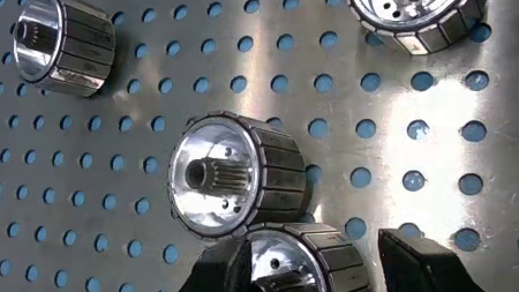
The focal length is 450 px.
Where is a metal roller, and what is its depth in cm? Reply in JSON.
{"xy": [62, 37], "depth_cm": 16.3}
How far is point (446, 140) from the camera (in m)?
0.131
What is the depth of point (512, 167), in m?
0.123
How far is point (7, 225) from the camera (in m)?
0.194
